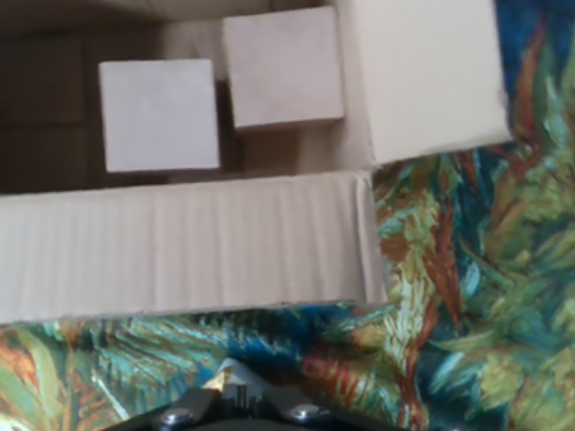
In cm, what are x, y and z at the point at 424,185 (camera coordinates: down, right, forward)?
(-1.9, 8.5, 42.9)

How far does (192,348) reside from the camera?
414 mm

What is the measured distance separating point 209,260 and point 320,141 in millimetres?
169

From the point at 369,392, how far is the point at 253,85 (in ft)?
0.641

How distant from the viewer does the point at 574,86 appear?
1.416ft

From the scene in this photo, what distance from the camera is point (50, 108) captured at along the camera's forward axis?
41.0 centimetres

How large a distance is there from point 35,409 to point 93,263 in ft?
0.639

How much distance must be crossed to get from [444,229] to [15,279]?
262mm

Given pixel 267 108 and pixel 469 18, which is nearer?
pixel 469 18

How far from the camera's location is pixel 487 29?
253 millimetres

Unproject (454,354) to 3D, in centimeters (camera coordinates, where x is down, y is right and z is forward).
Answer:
(8.5, 10.2, 42.5)

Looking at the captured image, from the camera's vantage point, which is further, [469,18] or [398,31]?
[398,31]

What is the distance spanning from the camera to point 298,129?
16.40 inches

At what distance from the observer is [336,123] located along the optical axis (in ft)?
1.260

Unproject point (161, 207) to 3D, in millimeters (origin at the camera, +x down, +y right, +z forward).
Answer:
(-3, -52, 278)

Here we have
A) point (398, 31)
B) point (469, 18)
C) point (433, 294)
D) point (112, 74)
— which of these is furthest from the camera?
point (433, 294)

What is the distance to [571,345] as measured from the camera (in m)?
0.429

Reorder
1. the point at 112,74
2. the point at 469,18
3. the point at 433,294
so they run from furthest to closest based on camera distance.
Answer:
the point at 433,294, the point at 112,74, the point at 469,18

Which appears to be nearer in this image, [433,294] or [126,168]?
[126,168]

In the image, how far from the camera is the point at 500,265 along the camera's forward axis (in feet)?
1.405

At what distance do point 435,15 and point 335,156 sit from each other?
0.134 metres

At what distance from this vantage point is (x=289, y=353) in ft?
1.354

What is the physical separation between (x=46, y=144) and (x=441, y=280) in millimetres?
256
